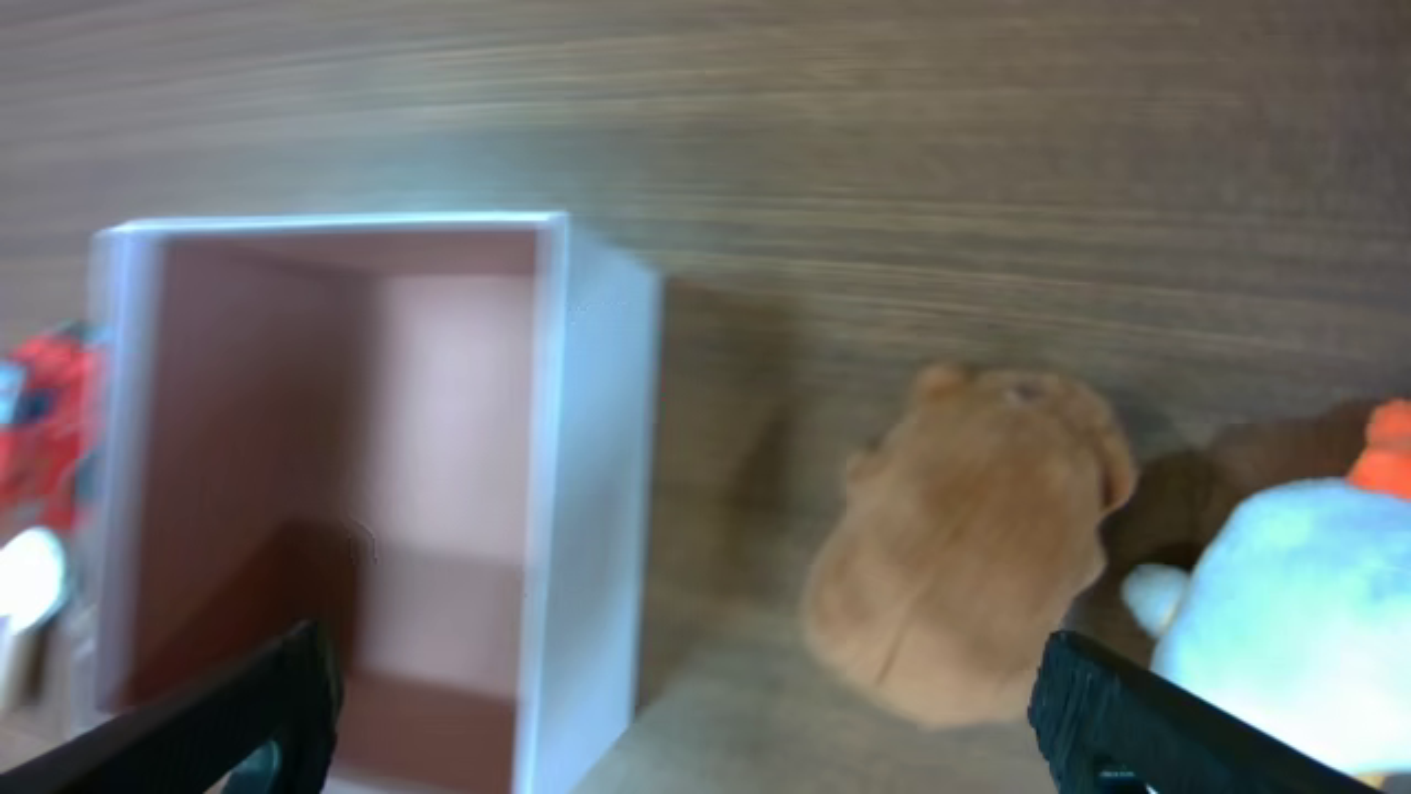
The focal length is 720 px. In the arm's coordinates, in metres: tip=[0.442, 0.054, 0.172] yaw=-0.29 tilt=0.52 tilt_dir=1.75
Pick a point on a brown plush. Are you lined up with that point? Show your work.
Brown plush: at (957, 561)
Spot straight below the gripper: (821, 502)
Error right in the image ≈ 0.042 m
Error up in the image ≈ -0.003 m
Image right, in the arm's axes = (cos(yaw), sin(yaw)) = (cos(-0.29), sin(-0.29)) = (0.958, -0.286)
Image up, in the arm's axes = (-sin(yaw), cos(yaw)) = (0.286, 0.958)
Move = error right · image right + error up · image up = 0.042 · (0.958, -0.286) + (-0.003) · (0.286, 0.958) = (0.039, -0.015) m
New position = tip + move = (0.442, 0.054) + (0.039, -0.015) = (0.481, 0.039) m
Length of the move = √(0.039² + (-0.015)²) = 0.042 m
Lined up (within 0.02 m)? 0.042 ≥ 0.02, so no
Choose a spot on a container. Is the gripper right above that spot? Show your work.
Container: at (375, 462)
Spot straight below the gripper: (821, 502)
Error right in the image ≈ -0.202 m
Error up in the image ≈ 0.011 m
Image right, in the arm's axes = (cos(yaw), sin(yaw)) = (cos(-0.29), sin(-0.29)) = (0.958, -0.286)
Image up, in the arm's axes = (-sin(yaw), cos(yaw)) = (0.286, 0.958)
Move = error right · image right + error up · image up = -0.202 · (0.958, -0.286) + 0.011 · (0.286, 0.958) = (-0.190, 0.068) m
New position = tip + move = (0.442, 0.054) + (-0.190, 0.068) = (0.252, 0.122) m
Length of the move = √((-0.190)² + 0.068²) = 0.202 m
Lined up (within 0.02 m)? 0.202 ≥ 0.02, so no
